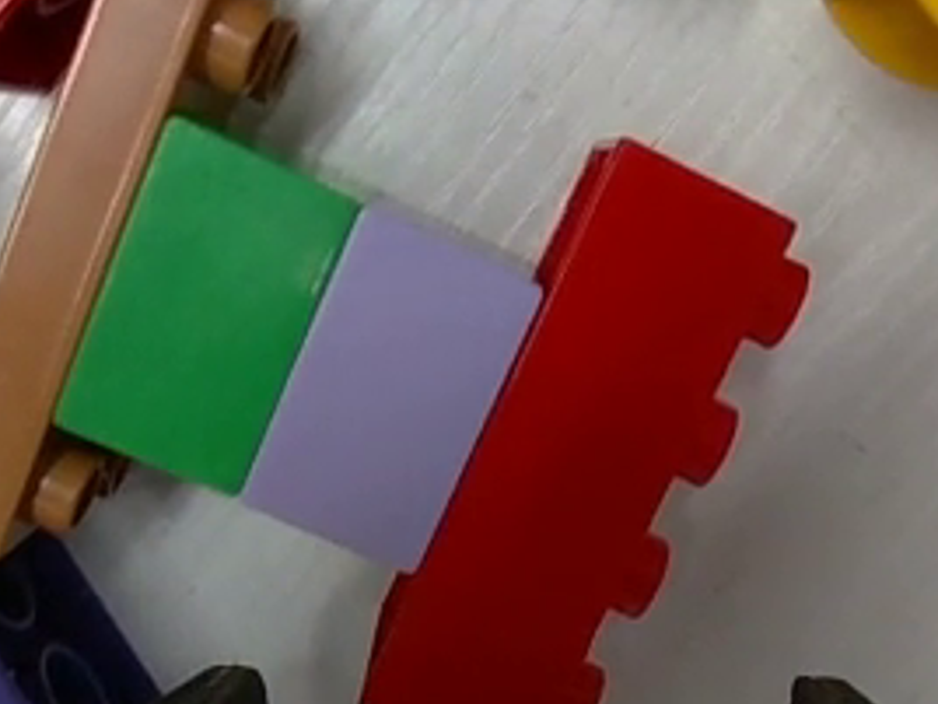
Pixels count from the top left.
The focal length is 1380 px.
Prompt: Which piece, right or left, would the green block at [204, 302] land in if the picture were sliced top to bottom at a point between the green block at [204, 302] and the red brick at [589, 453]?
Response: left

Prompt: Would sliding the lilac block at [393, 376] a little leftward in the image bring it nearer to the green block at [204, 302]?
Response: yes

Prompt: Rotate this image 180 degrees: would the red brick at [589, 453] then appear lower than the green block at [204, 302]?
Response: no

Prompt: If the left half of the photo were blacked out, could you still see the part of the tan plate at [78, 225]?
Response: no

